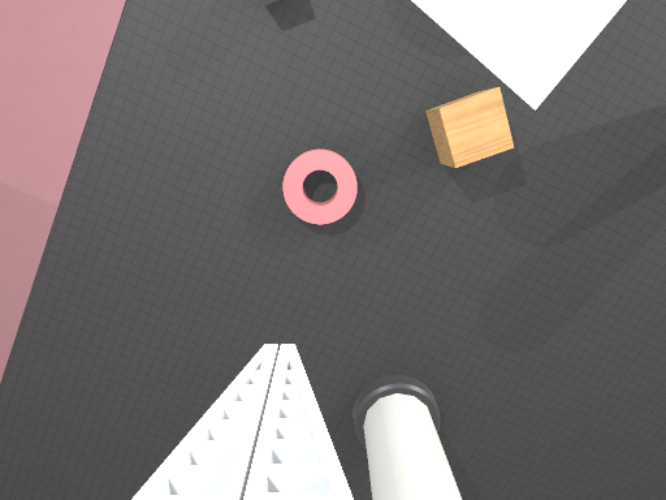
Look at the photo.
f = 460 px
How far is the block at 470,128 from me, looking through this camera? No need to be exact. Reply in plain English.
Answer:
The block at 470,128 is at a depth of 368 millimetres.
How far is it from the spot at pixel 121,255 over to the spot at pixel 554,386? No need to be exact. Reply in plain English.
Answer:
The Euclidean distance from the spot at pixel 121,255 to the spot at pixel 554,386 measures 465 millimetres.
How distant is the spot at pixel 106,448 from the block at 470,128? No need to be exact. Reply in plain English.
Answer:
The distance of the block at 470,128 from the spot at pixel 106,448 is about 492 millimetres.
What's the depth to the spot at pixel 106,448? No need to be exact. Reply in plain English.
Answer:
From where the picture was taken, the spot at pixel 106,448 is about 495 millimetres away.
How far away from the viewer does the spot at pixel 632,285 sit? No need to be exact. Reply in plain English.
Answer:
From the lens, the spot at pixel 632,285 is about 460 millimetres away.
